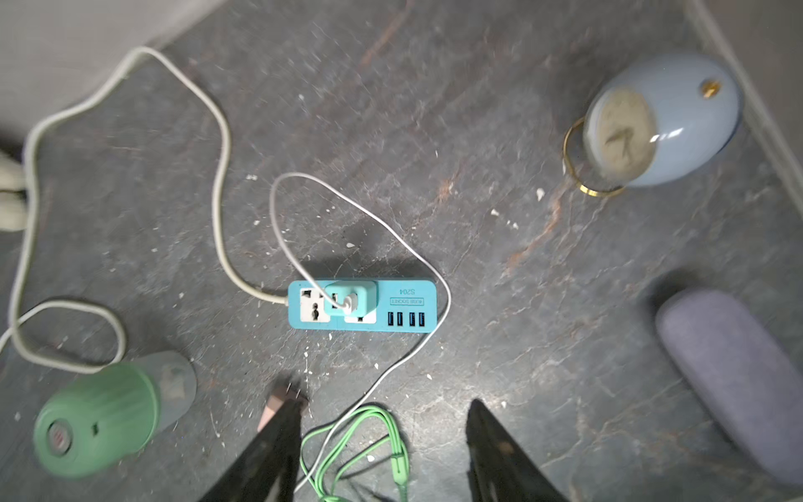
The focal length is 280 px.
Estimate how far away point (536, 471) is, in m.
0.063
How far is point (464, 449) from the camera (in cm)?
30.0
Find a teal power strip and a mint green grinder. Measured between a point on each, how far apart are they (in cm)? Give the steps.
Teal power strip: at (405, 312), depth ≈ 28.1 cm
Mint green grinder: at (101, 419), depth ≈ 25.5 cm
Difference in the image plane ≈ 29.0 cm
Depth difference = 28.1 - 25.5 = 2.6 cm
Distance = sqrt(difference in the image plane^2 + depth difference^2) = sqrt(29.0^2 + 2.6^2) = 29.1 cm
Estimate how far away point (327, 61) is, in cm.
33.0
